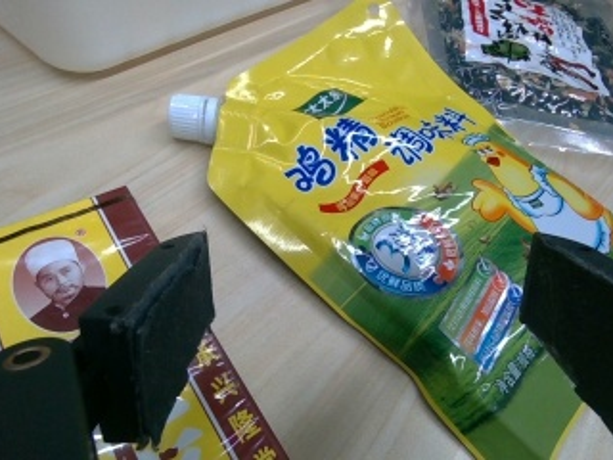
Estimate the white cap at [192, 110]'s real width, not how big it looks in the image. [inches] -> 0.8 inches.
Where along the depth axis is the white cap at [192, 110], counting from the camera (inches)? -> 7.0 inches.
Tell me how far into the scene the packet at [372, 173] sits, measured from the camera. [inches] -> 6.9 inches.
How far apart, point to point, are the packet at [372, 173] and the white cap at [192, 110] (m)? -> 0.082 meters.
